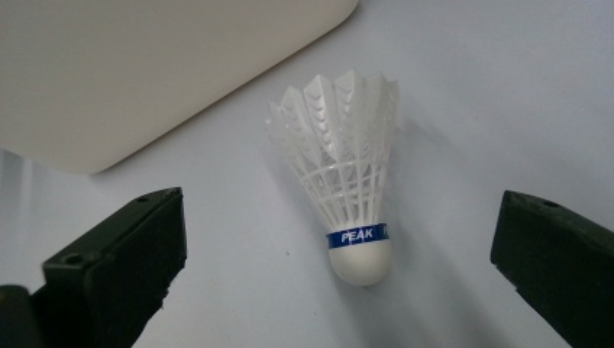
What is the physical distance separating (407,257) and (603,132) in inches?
3.91

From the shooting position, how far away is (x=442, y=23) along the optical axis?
18.5 cm

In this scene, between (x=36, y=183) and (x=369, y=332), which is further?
(x=36, y=183)

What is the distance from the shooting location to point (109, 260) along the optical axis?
0.195 ft

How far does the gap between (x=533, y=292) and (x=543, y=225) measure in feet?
0.06

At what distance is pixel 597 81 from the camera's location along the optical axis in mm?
144

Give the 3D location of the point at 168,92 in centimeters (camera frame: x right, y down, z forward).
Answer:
(-7.9, -4.8, 18.0)

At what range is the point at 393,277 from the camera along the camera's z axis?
0.14 metres

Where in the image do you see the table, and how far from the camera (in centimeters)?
(471, 86), 16.2 centimeters

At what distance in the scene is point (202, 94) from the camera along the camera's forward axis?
0.630 feet

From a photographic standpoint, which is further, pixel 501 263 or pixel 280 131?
pixel 280 131

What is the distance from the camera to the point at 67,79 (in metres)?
0.15

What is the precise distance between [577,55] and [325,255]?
0.511ft

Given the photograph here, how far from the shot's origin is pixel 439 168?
0.488 ft

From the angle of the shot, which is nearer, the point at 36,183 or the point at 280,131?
the point at 280,131

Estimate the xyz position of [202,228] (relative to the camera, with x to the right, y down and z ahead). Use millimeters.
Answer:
(-58, 30, 174)

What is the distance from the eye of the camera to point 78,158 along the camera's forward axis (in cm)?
19.3

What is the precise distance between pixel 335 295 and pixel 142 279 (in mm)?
90

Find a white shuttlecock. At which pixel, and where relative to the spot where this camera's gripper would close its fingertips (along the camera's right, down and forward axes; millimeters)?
(343, 174), offset (6, -8, 12)
